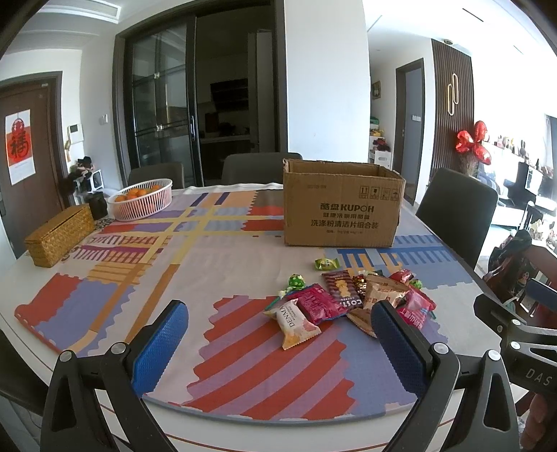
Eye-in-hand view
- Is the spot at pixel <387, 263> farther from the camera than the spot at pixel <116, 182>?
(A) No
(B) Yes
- A
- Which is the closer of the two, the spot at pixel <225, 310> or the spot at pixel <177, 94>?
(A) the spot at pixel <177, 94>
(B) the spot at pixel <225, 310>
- B
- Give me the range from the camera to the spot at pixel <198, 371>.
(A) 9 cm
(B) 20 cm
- B
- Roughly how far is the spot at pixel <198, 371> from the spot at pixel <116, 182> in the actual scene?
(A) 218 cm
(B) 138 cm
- A
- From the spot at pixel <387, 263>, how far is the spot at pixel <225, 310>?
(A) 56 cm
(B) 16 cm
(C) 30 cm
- C
